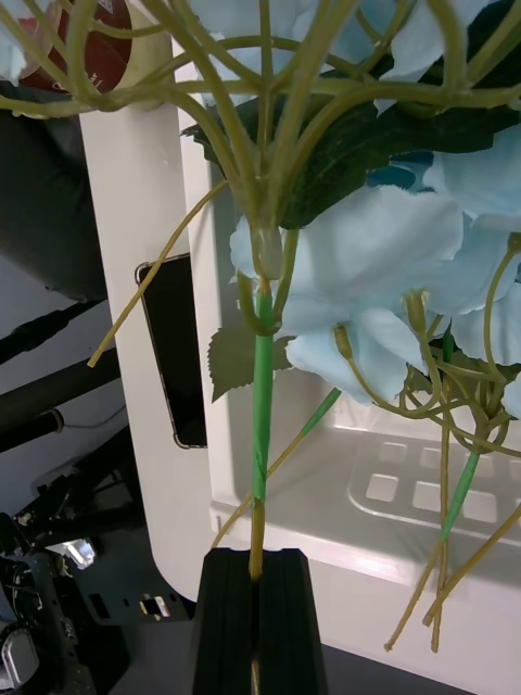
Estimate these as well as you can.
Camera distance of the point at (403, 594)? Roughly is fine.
Roughly 33 centimeters.
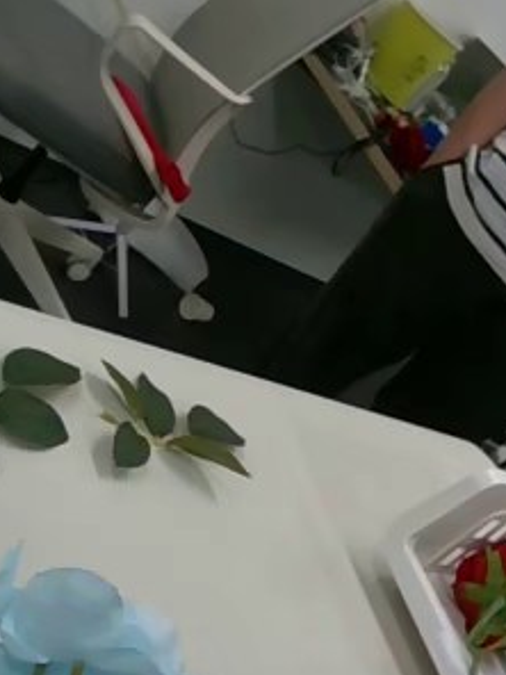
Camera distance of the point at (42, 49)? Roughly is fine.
Roughly 161 centimeters.
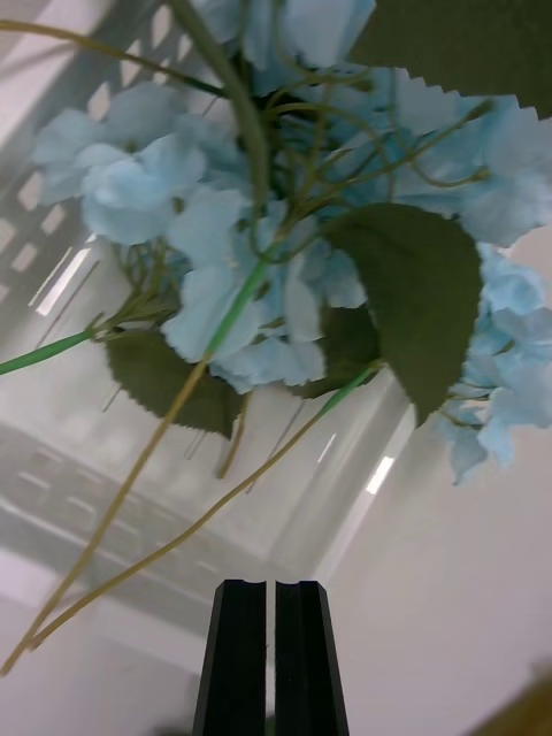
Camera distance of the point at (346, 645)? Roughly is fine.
Roughly 35 centimeters.
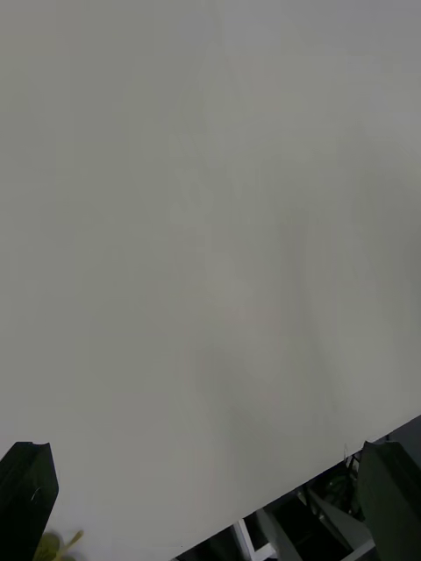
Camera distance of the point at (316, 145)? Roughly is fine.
Roughly 43 centimeters.
